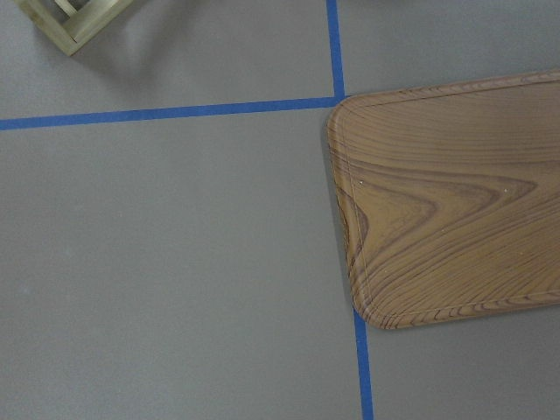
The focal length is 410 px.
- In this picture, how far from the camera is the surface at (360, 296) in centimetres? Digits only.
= 36.7
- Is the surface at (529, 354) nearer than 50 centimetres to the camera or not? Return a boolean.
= True
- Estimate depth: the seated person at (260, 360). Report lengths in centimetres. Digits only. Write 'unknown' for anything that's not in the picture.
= unknown
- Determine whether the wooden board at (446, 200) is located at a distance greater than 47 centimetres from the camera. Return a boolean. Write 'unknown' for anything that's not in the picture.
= False
